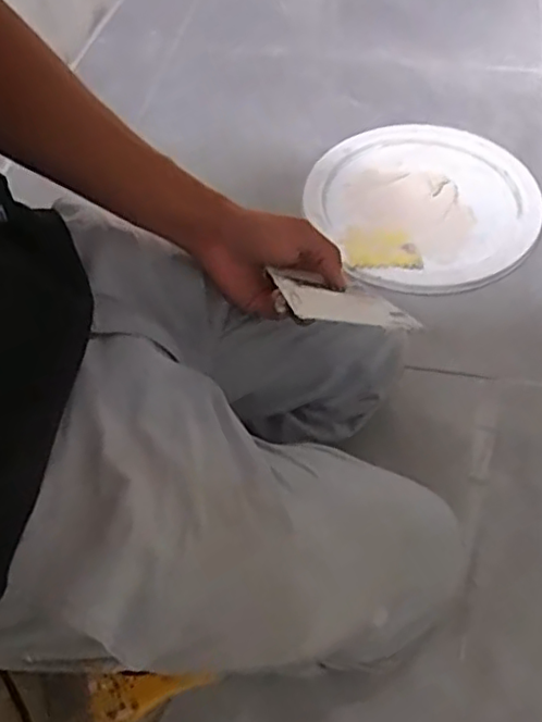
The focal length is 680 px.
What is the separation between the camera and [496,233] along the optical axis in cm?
87.3

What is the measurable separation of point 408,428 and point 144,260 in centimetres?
35.1

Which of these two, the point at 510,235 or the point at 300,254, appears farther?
the point at 510,235

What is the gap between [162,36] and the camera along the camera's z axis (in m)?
1.179

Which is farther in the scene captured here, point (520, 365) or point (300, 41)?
point (300, 41)

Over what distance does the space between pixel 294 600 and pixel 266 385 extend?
0.207m

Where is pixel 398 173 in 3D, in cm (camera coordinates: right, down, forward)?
(17.5, -25.6, 93.7)

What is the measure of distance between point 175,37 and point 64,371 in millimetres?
978

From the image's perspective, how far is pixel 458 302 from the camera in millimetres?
809

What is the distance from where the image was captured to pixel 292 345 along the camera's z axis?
1.941 feet

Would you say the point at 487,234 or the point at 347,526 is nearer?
the point at 347,526

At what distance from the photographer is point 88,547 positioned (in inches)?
14.80

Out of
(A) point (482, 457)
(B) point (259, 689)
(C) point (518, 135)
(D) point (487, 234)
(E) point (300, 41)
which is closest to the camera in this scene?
(B) point (259, 689)

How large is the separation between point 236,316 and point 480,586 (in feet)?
1.093

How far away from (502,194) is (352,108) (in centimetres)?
29.6

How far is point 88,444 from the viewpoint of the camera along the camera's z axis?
407mm

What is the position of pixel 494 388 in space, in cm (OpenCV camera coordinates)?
(24.1, 3.0, 73.3)

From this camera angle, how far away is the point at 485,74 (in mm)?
1084

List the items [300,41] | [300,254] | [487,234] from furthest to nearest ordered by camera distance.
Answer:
[300,41], [487,234], [300,254]

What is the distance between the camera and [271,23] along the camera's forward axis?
1227 mm

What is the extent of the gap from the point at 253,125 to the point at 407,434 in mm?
615

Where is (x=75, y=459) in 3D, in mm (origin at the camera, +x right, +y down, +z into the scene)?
(-116, 58, 404)

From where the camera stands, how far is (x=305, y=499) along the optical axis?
452 millimetres
